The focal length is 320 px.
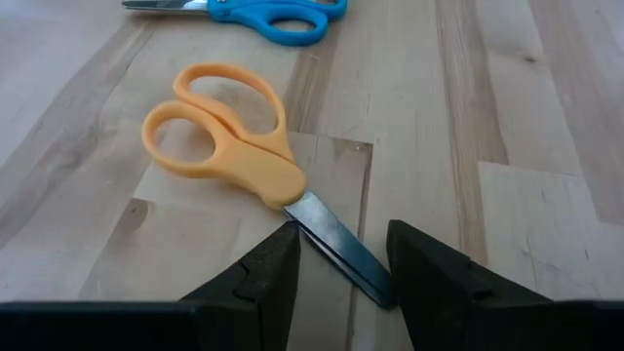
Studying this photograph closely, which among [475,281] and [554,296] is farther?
[554,296]

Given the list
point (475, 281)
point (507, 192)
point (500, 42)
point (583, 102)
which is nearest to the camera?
point (475, 281)

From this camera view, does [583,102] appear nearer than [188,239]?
No

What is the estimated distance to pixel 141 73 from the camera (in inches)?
6.01

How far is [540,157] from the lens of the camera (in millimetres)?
132

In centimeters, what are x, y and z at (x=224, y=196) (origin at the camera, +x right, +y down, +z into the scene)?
(-3.4, 0.7, 11.9)

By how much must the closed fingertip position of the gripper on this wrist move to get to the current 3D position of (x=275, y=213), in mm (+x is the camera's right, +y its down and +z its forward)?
(-25, -7, 6)

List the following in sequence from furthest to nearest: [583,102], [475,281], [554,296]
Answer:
[583,102] → [554,296] → [475,281]

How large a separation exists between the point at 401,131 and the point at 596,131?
0.09 meters

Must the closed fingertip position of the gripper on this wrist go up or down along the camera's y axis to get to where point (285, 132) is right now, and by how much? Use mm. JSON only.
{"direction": "up", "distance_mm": 37}

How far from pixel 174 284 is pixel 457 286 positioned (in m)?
0.09

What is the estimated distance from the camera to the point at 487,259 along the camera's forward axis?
0.11 meters

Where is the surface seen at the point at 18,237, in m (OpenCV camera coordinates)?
(-0.104, 0.020, 0.109)

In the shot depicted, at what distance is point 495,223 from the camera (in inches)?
4.54

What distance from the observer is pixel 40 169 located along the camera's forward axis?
12.3 centimetres

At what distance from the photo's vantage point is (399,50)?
0.546ft

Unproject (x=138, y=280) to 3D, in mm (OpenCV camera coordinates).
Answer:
(-57, 33, 102)

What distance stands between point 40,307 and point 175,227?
0.08 m

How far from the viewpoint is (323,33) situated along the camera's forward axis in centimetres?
16.7

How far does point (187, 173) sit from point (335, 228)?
5.6 centimetres

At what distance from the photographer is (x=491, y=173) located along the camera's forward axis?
12.7 cm

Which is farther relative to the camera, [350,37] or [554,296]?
[350,37]

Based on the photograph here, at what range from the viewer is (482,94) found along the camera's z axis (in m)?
0.15

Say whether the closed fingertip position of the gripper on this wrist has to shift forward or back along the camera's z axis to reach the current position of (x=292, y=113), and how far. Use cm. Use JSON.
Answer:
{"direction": "forward", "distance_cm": 3.2}

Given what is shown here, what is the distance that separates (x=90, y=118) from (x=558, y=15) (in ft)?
0.85

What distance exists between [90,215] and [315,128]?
9.2cm

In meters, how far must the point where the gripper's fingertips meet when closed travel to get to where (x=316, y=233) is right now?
0.01
